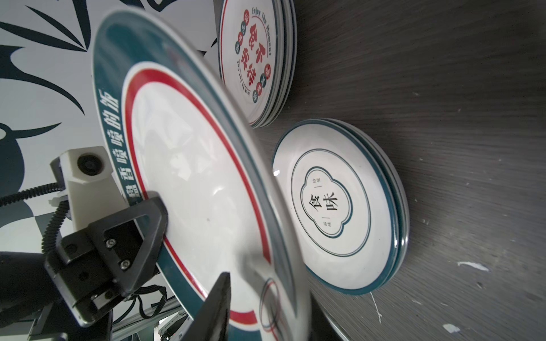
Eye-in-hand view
what is distance of point (409,95) to the camera
(in mm) 157 millimetres
Given 400 millimetres, is point (110,298) nearer the camera than that? yep
Does point (482,282) sit beyond the 60 millimetres mark from the camera? yep
